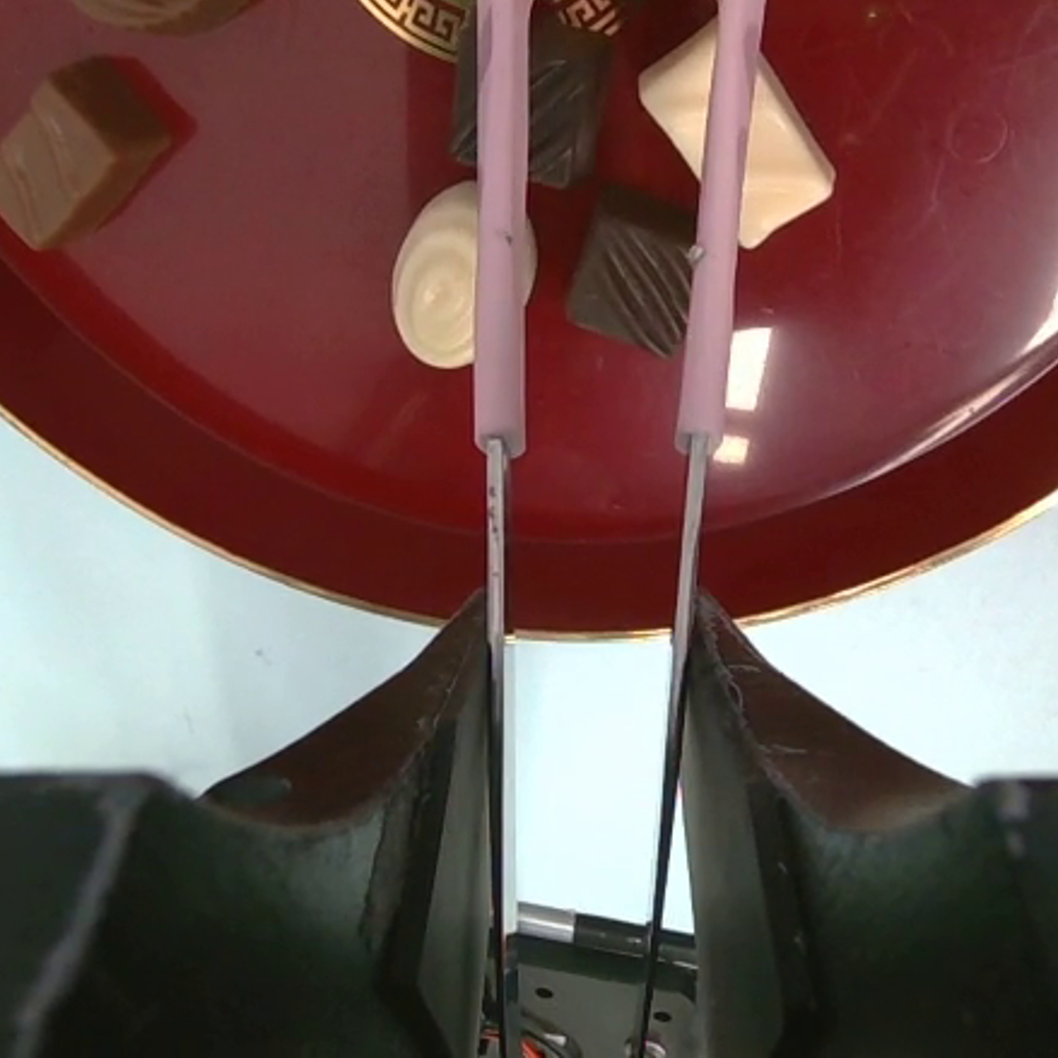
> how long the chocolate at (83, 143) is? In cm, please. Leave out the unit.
3.7
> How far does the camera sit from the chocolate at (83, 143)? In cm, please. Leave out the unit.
17.7
